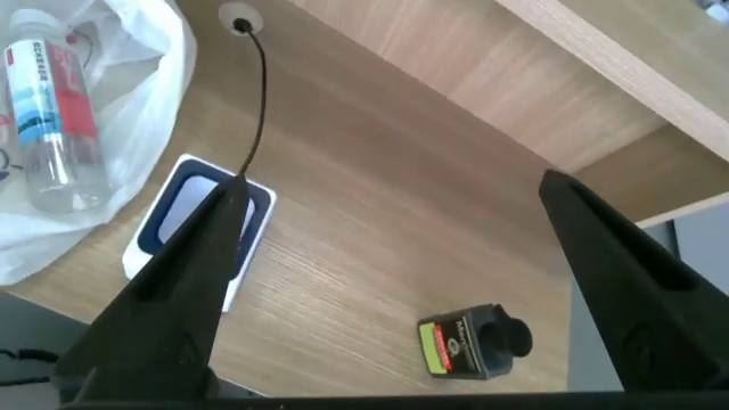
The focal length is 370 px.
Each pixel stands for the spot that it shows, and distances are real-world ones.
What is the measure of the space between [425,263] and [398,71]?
1.006ft

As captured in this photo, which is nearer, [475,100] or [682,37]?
[682,37]

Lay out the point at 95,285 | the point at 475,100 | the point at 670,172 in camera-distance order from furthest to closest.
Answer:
the point at 475,100
the point at 670,172
the point at 95,285

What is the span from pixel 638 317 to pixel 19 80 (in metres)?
0.454

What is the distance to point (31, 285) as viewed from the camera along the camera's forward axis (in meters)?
0.310

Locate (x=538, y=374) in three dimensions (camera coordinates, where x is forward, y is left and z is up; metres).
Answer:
(0.485, -0.233, -0.224)

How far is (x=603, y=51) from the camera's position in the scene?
1.045ft

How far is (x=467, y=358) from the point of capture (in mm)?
355

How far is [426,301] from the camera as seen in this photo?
0.455m

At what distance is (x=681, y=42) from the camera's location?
364 millimetres

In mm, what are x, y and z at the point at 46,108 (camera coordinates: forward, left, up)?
(319, 269, 81)

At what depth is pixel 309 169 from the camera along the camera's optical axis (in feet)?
1.496

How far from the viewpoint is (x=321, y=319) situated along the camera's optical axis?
396 mm

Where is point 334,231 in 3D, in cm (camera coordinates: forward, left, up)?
(43.7, 3.1, -3.3)

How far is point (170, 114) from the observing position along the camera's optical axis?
14.50 inches

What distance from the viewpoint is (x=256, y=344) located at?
0.362 meters

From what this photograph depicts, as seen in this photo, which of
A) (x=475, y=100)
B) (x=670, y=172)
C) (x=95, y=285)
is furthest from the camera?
(x=475, y=100)

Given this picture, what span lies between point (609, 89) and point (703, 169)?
5.79 inches

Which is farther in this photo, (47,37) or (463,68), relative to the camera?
(463,68)

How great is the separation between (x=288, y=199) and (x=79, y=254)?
0.658 feet

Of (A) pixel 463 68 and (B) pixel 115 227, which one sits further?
(A) pixel 463 68

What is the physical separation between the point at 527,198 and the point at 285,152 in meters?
0.392

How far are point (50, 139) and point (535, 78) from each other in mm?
563
